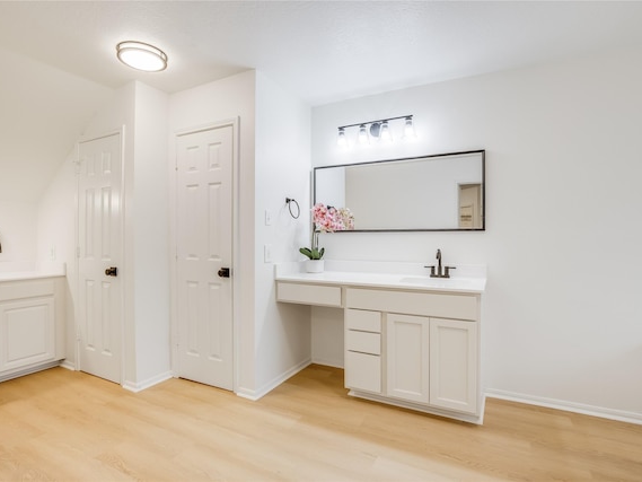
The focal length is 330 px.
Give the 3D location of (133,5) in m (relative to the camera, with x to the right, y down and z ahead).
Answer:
(-0.99, -1.26, 1.84)

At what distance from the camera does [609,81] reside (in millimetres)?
2142

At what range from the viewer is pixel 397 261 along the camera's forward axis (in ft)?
9.21

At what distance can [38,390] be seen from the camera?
2.72 meters

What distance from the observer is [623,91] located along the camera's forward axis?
2.11m

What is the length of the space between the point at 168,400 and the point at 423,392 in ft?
5.99

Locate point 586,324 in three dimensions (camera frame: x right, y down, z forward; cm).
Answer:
(180, 57, 218)

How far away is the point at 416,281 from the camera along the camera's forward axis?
8.13 feet

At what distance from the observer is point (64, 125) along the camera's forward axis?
296 cm

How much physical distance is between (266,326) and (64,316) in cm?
203

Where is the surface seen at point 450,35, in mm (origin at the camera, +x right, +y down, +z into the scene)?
(802, -1264, 2025)

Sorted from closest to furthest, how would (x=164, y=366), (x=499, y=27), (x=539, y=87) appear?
(x=499, y=27)
(x=539, y=87)
(x=164, y=366)

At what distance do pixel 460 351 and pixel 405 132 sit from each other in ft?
5.64

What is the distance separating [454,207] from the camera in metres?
2.59

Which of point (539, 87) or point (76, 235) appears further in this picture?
point (76, 235)

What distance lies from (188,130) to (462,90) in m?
2.20

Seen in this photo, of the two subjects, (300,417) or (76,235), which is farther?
(76,235)

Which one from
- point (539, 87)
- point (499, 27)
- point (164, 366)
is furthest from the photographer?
point (164, 366)

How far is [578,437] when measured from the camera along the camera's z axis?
6.29 feet

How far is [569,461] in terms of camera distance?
172 cm

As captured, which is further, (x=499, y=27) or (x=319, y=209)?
(x=319, y=209)

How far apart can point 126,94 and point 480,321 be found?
122 inches

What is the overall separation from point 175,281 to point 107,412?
1005mm
